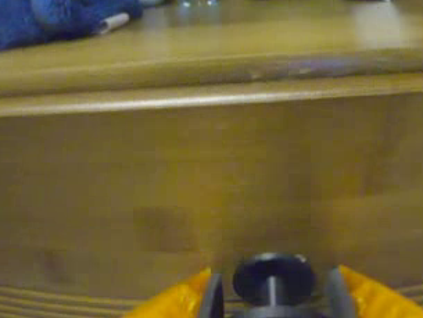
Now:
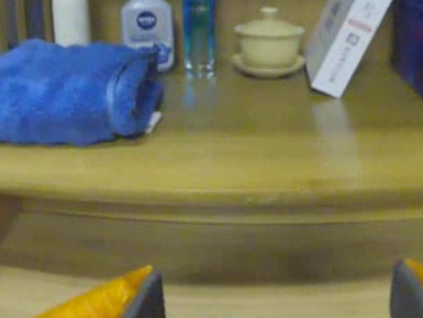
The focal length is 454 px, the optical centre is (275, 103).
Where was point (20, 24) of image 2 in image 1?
out of view
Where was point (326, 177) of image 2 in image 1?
[401, 44]
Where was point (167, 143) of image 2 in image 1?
[120, 38]
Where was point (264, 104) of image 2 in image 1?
[282, 11]
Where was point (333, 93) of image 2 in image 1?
out of view
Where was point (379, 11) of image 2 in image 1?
out of view
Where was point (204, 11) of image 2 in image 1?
out of view
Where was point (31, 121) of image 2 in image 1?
out of view
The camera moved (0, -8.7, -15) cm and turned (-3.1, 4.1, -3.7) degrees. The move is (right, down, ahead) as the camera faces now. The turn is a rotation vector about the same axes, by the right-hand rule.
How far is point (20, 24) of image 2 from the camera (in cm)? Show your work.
In image 1: out of view, so can't triangulate
Depth ≈ 44.8 cm
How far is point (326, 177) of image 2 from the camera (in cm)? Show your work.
In image 1: (401, 44)
Lens distortion: too large to triangulate
Depth ≈ 30.5 cm
